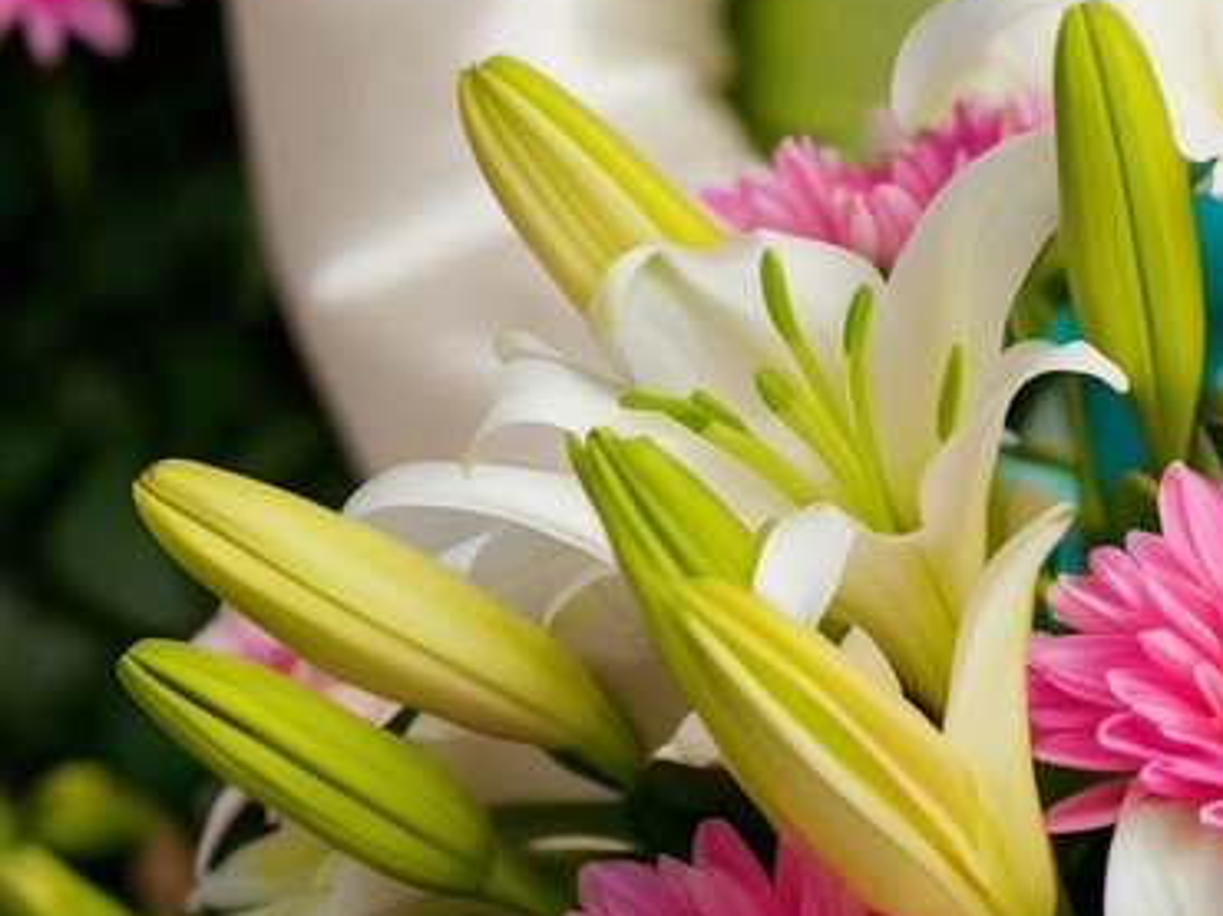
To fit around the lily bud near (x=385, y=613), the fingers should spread 2.4 centimeters.
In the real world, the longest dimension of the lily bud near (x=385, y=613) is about 9.3 centimeters.
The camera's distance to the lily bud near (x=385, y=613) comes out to 102.9 centimeters.
